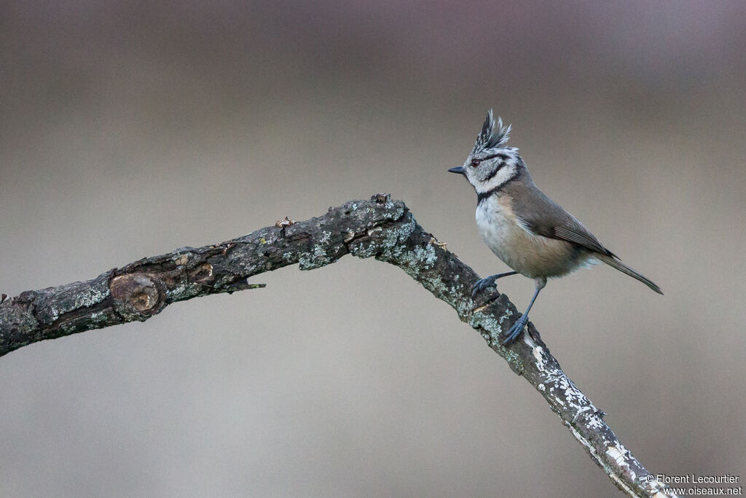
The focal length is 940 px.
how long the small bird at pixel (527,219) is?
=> 110 mm
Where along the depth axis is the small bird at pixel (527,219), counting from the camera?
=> 431 mm
